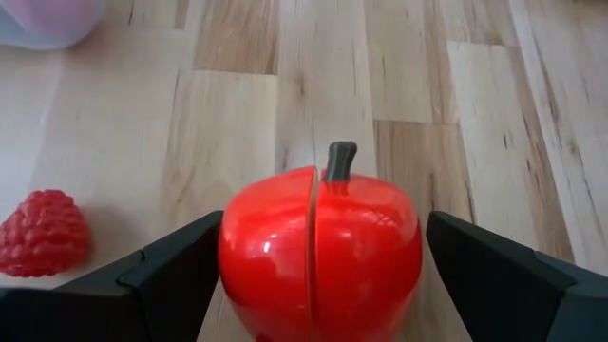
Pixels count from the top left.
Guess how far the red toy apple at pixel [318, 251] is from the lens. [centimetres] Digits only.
7.0
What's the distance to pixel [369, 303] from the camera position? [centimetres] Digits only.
7.2
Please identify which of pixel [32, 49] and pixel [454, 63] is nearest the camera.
pixel [32, 49]
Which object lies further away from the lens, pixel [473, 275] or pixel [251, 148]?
pixel [251, 148]
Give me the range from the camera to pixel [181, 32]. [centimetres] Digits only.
14.0
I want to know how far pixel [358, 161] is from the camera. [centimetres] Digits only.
13.2
